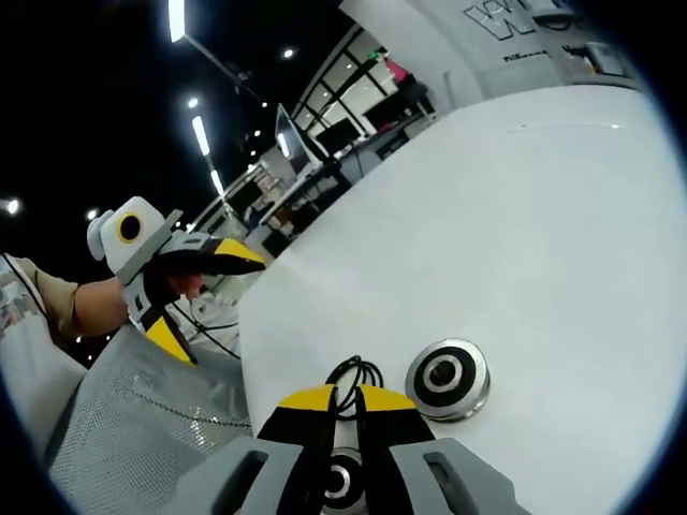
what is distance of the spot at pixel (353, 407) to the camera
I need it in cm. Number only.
13.0

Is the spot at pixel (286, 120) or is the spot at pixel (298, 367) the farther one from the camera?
spot at pixel (286, 120)

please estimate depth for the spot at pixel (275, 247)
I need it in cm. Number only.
323.0

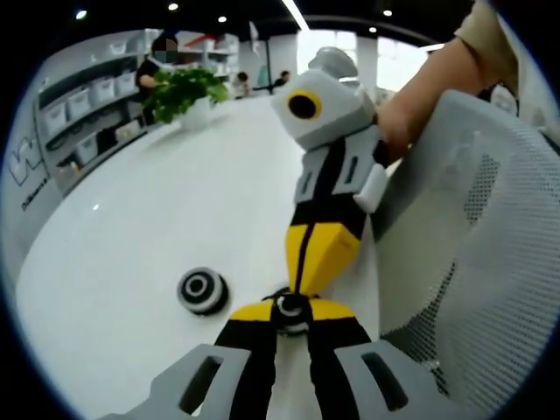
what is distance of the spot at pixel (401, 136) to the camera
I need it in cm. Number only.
15.7

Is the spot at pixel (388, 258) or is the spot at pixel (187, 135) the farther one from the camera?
spot at pixel (187, 135)

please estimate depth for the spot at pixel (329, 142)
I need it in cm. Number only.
15.1

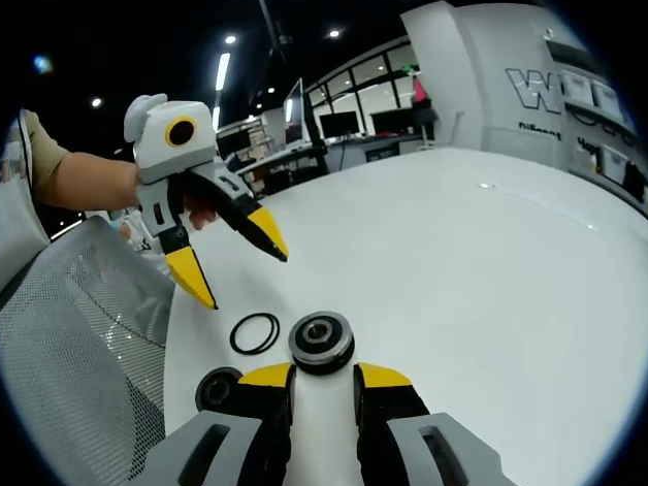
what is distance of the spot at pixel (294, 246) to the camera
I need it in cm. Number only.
28.9

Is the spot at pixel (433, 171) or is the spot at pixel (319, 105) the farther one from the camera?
spot at pixel (319, 105)

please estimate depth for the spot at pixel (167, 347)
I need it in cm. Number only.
16.3

